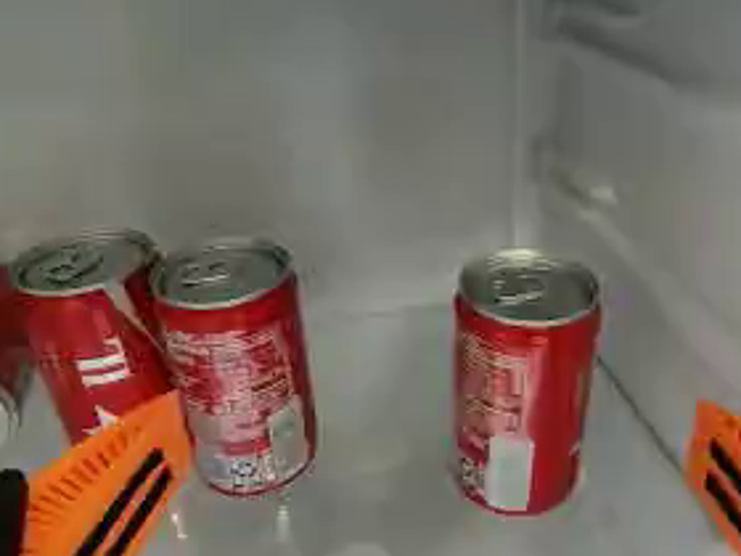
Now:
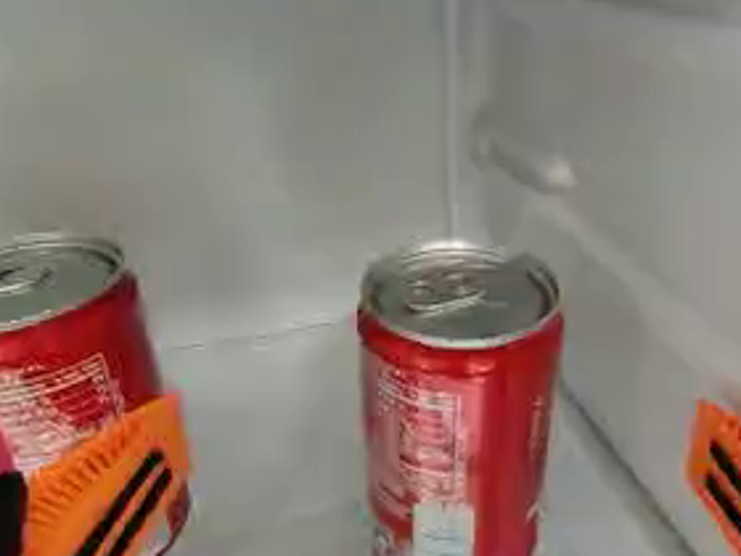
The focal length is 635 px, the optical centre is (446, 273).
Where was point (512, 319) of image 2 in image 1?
[564, 308]
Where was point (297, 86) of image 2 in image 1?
[393, 115]
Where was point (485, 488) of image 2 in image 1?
[541, 428]
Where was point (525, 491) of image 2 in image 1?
[570, 432]
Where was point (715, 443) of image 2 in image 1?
on the gripper
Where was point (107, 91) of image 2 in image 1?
[248, 121]
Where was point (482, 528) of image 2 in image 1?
[538, 457]
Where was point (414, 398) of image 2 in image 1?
[493, 360]
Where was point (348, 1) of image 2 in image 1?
[435, 47]
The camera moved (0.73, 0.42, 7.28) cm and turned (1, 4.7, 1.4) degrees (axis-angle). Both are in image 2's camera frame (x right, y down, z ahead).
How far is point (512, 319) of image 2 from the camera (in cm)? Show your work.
In image 1: (564, 308)
Lens distortion: small
With the camera's turn undone = (564, 308) rotated by (-1, -4.7, -1.4) degrees = (512, 316)
Parallax in y = 316 - 319 = -3 px, too small to triangulate
Depth by eye ≈ 16.7 cm
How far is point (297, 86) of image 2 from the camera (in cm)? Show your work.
In image 1: (393, 115)
Lens distortion: small
With the camera's turn undone = (393, 115) rotated by (-1, -4.7, -1.4) degrees = (337, 127)
Parallax in y = 127 - 86 = 41 px
Pixels from centre = 127 - 273 = -146 px
Depth = (focal length · move down - pixels from centre · move ahead) / parallax = (635 · 0.42 - (-146) · 7.28) / 41 = (266.7 - (-1062.88)) / 41 = 1329.58 / 41 = 32.4 cm
